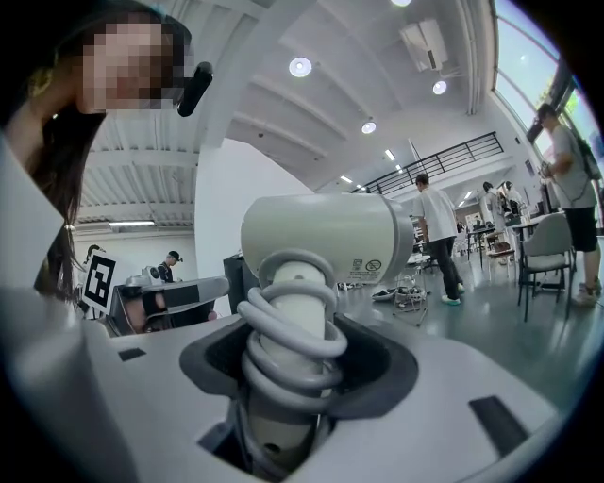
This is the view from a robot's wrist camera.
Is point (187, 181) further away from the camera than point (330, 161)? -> no
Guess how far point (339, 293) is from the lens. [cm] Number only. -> 287
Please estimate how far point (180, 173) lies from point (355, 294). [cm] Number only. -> 379
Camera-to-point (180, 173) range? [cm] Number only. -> 177
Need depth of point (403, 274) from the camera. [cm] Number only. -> 312
